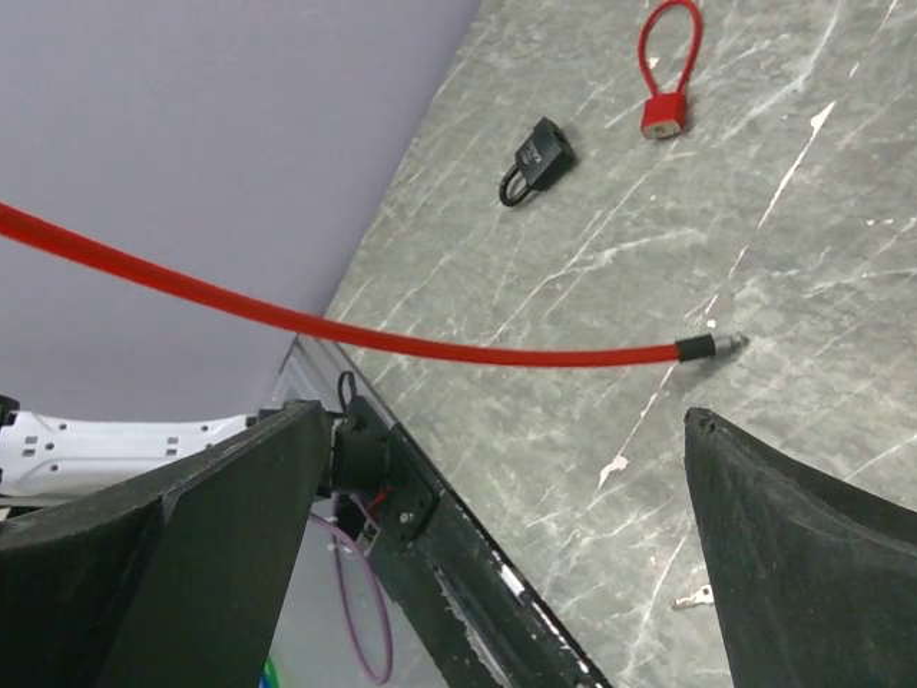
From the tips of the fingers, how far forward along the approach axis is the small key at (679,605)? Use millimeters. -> 53 millimeters or so.
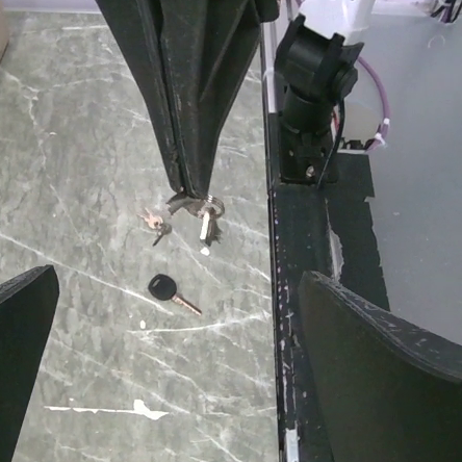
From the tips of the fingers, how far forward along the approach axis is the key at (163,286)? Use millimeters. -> 172 millimeters or so.
